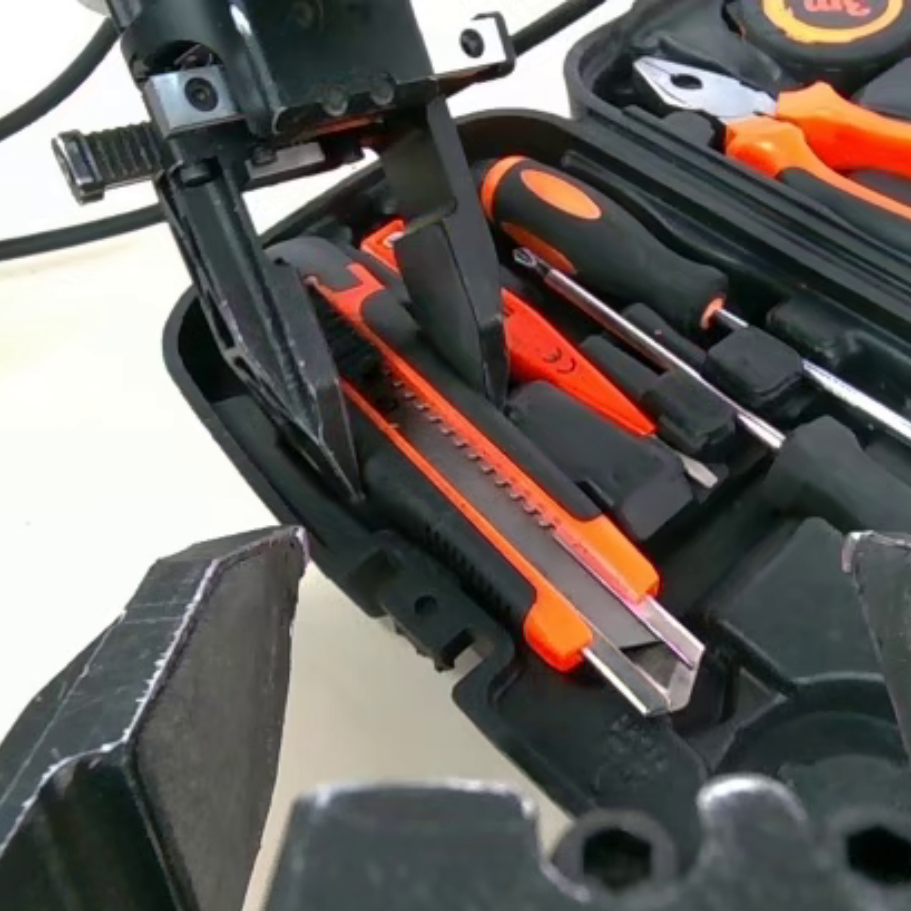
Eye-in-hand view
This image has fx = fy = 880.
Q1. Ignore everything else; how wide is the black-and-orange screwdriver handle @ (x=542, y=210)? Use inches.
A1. 0.9 in, roughly.

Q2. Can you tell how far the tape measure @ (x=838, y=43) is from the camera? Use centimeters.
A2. Looks like 27.3 cm.

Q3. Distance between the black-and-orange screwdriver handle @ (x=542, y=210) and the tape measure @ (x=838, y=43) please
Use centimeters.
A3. Straight line: 11.5 cm.

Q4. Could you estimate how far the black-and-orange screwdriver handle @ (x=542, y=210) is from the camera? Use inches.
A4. 9.7 in, roughly.

